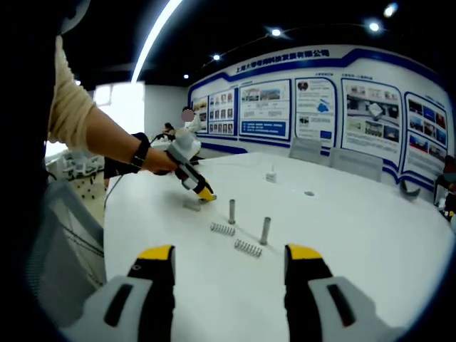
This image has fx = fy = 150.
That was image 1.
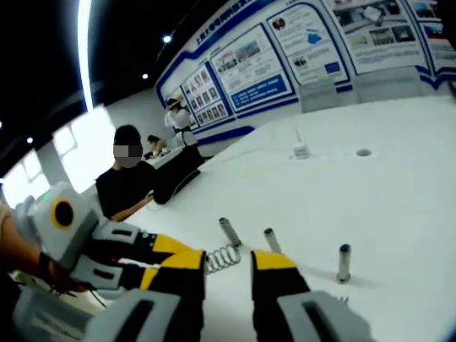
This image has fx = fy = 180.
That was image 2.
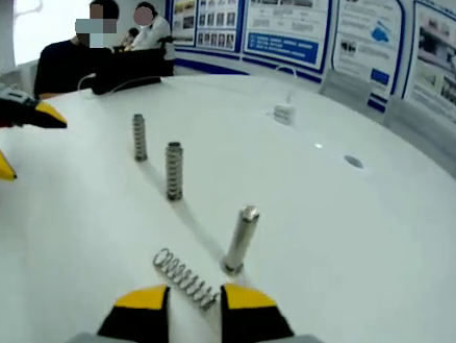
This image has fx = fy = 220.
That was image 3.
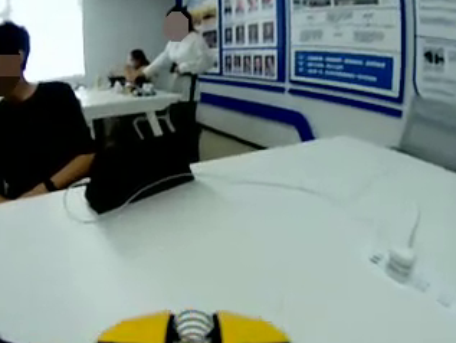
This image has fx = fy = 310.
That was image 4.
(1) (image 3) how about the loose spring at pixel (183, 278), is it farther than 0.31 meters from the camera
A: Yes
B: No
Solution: B
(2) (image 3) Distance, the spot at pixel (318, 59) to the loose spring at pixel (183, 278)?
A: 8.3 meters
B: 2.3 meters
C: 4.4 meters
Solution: B
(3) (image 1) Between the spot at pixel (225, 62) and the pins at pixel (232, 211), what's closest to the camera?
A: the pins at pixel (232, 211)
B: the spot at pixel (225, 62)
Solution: A
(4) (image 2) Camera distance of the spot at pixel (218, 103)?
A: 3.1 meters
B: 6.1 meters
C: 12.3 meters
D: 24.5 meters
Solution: A
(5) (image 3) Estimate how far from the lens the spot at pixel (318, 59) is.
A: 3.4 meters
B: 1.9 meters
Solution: B
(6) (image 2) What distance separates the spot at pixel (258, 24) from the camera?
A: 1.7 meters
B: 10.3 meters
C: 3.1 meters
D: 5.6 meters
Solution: A
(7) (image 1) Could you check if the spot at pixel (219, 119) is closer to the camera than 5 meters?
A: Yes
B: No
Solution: A
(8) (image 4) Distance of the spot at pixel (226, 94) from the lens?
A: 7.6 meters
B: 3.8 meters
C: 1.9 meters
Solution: B
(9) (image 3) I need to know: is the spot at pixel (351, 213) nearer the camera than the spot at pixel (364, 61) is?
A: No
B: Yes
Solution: B
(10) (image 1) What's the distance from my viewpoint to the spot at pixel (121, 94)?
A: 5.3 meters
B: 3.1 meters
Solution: B
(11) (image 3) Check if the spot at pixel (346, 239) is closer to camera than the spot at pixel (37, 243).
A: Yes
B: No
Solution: B
